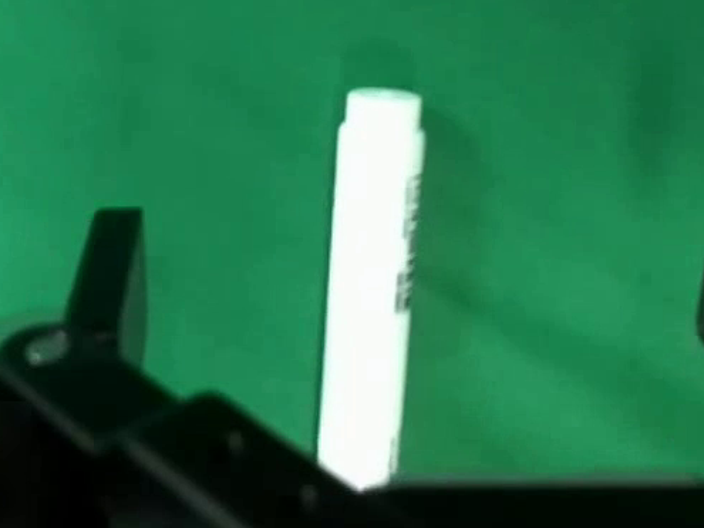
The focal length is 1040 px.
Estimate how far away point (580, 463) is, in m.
0.20
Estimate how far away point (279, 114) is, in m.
0.19
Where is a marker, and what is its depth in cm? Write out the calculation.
Position in the image: (371, 291)
Endpoints: (328, 284), (408, 291)
Apparent size = √((408 - 328)² + (291 - 284)²) = 80 px
Actual size ≈ 1.5 cm
Distance from the camera = focal length · actual size / apparent size = 1040 · 1.5 / 80 = 19.5 cm
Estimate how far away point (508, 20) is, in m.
0.18
